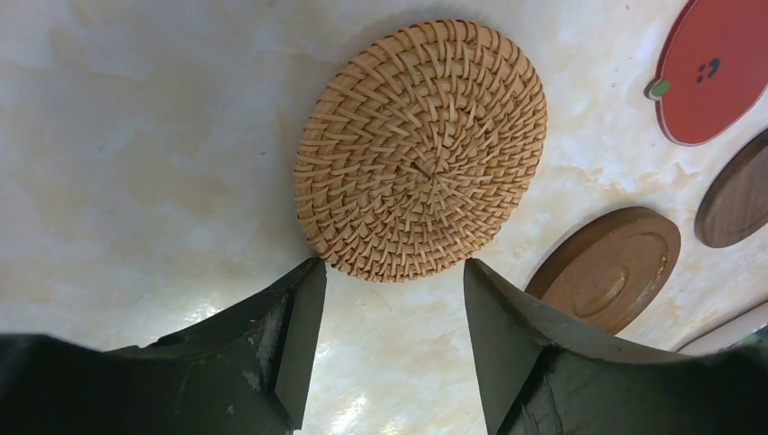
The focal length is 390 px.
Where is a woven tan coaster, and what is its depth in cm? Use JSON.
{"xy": [421, 149], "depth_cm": 13.3}
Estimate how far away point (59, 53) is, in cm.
8.9
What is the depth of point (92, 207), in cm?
11.0
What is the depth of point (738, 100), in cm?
19.0
